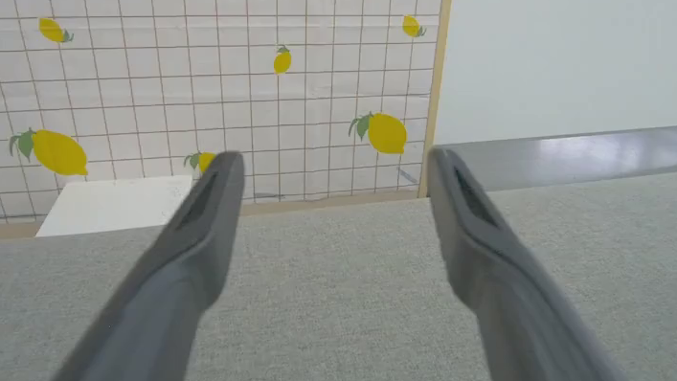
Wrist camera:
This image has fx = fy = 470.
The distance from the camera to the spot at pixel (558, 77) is 47.3 inches.
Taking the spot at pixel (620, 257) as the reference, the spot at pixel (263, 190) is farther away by 23.4 inches.
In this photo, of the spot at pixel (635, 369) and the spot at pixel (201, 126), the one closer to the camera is the spot at pixel (635, 369).
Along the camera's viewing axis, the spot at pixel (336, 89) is 34.4 inches out.
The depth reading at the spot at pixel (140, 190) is 33.0 inches.
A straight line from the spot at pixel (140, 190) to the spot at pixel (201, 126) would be 6.2 inches long.
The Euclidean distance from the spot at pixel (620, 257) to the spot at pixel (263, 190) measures 27.4 inches.
